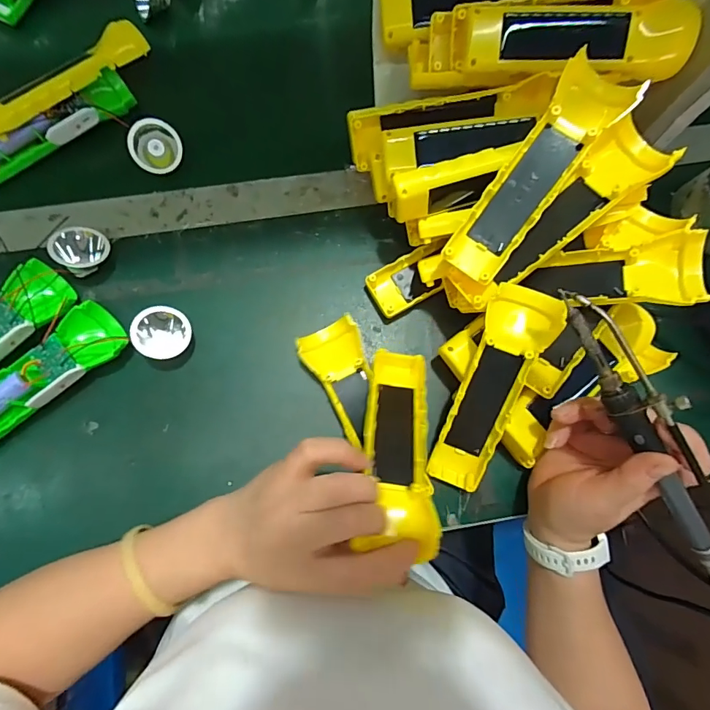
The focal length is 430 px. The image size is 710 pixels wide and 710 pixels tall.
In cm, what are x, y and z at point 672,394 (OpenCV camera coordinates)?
(31.4, 3.9, 42.5)

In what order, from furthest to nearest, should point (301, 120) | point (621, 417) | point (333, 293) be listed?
point (301, 120)
point (333, 293)
point (621, 417)

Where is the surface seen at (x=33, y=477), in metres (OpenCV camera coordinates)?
(-0.265, 0.101, 0.354)

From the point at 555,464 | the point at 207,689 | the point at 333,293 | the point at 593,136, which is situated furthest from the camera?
the point at 333,293

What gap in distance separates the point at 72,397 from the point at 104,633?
18.6cm

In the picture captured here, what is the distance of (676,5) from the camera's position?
310mm

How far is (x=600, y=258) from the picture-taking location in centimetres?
31.7

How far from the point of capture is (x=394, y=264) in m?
0.387

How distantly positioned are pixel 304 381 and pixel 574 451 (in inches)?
8.76

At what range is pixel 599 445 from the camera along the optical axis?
31.4 cm

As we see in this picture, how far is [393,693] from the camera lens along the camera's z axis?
8.27 inches

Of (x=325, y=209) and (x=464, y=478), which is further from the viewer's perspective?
(x=325, y=209)

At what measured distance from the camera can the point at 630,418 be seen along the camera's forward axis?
26.5 centimetres

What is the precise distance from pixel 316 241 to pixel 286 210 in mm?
42

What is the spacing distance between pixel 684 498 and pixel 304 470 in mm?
232

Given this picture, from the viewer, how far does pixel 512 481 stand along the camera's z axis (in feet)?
1.212

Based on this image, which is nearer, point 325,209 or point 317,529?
point 317,529

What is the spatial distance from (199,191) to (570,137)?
319 mm

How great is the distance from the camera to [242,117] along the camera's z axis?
1.737ft

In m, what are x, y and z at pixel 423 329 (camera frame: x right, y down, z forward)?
(0.062, -0.023, 0.390)

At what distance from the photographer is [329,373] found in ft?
1.189

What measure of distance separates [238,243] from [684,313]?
413 millimetres

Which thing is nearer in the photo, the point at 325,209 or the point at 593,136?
the point at 593,136
